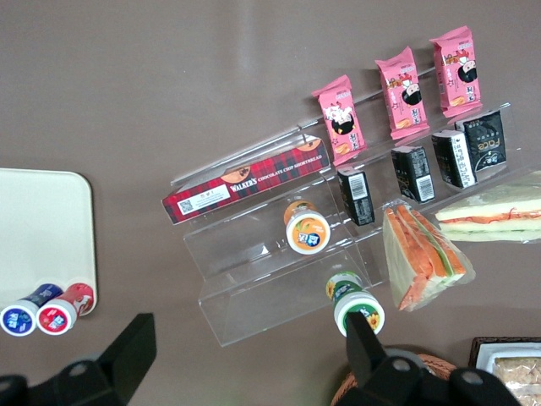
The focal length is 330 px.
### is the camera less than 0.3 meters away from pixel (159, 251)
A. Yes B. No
B.

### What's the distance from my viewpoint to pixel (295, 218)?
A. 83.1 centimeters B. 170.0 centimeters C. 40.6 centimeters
C.

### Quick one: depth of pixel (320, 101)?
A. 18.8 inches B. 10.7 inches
A.

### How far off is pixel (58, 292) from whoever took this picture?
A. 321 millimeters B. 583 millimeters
B.

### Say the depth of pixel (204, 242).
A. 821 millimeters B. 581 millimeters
B.

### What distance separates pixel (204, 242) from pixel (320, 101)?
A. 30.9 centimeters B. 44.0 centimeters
A.

